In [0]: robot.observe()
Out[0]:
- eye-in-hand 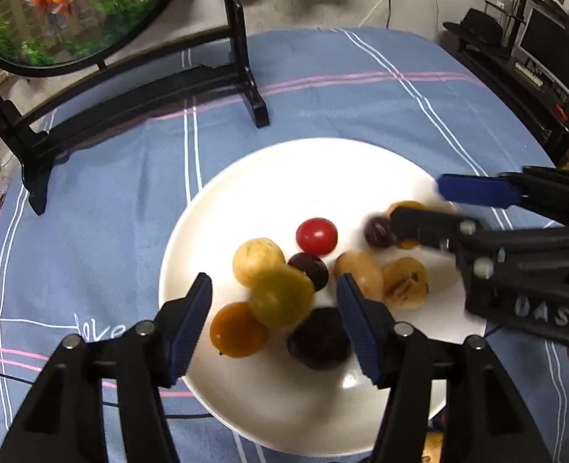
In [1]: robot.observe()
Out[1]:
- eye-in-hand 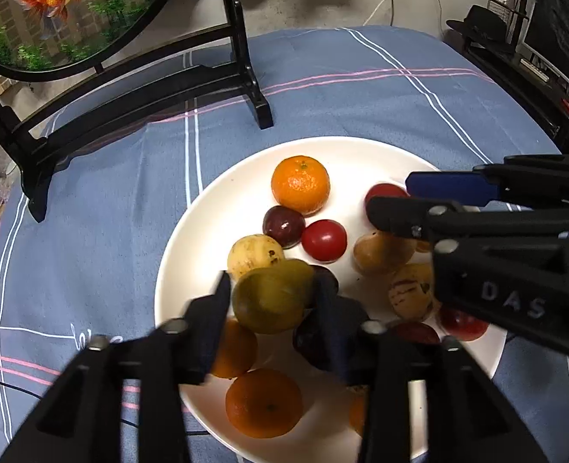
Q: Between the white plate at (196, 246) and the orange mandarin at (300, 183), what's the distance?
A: I'd say 3.5 in.
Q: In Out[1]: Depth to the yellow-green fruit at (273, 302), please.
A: Its depth is about 5.3 in.
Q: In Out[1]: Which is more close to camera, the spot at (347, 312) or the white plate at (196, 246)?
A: It looks like the spot at (347, 312) is nearer.
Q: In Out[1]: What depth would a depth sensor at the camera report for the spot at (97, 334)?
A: Roughly 6.7 in.
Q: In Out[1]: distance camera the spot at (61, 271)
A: I'd say 8.0 in.
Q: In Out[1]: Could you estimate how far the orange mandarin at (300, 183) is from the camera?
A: The orange mandarin at (300, 183) sits about 7.4 in away.
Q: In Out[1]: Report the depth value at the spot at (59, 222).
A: Somewhere near 9.2 in.
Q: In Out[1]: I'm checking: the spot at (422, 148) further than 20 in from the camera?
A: no
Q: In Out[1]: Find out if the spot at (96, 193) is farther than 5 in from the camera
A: yes
